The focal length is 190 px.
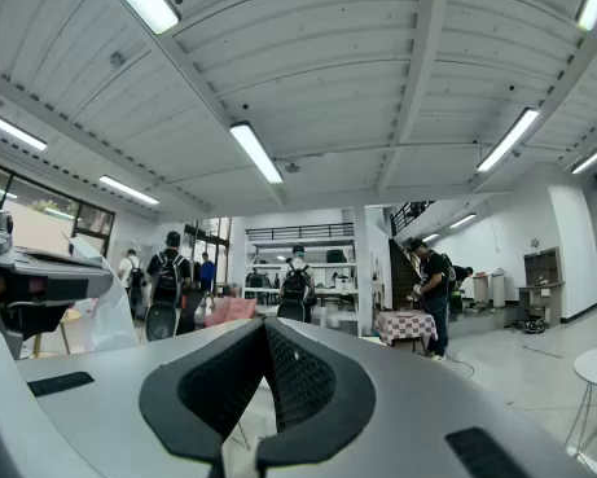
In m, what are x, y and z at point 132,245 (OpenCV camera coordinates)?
(-4.091, 0.230, 3.818)

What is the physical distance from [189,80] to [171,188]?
2.675 m

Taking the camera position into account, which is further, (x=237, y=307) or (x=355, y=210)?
(x=355, y=210)

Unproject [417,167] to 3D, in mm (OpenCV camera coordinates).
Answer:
(1992, -1127, 2934)

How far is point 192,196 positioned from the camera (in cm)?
378.5

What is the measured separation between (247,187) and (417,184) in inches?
128.86

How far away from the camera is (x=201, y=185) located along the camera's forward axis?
335.3cm

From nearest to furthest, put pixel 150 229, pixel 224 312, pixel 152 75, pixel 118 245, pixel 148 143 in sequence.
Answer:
pixel 152 75, pixel 148 143, pixel 224 312, pixel 118 245, pixel 150 229

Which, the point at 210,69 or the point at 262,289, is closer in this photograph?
the point at 210,69

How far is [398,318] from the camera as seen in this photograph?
7.938ft

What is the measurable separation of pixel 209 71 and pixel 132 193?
264.6 cm

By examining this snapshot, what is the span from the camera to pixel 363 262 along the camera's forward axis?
3.392m

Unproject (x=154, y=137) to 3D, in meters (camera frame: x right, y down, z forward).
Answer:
(-1.841, -1.321, 1.920)

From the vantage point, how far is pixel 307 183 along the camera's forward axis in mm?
3498

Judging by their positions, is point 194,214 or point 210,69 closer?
point 210,69

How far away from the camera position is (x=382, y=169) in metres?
2.982

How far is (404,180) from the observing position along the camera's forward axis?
3372 millimetres

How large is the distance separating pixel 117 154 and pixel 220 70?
2.221 metres

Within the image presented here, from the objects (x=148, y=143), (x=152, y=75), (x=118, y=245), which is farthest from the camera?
(x=118, y=245)

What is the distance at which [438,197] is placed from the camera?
3514mm

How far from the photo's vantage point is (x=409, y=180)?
335.7 centimetres

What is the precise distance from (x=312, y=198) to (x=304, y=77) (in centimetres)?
262.4

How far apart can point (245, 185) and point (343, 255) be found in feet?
7.110
